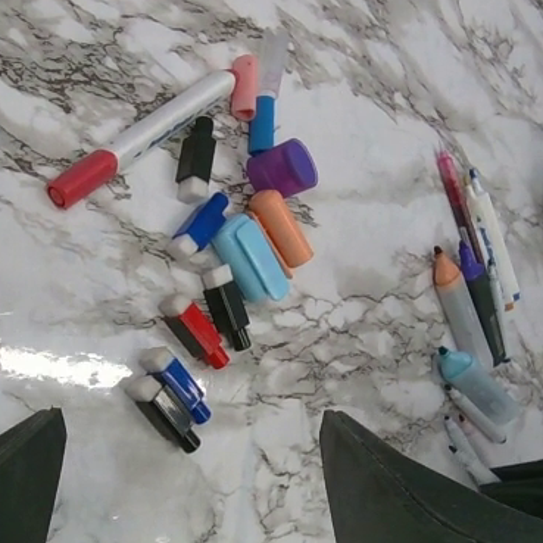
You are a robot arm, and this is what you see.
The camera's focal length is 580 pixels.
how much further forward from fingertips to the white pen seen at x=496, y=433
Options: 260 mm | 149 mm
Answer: 149 mm
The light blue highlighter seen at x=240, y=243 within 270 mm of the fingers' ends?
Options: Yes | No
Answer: Yes
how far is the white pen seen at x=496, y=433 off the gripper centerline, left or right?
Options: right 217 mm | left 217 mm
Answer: right 217 mm
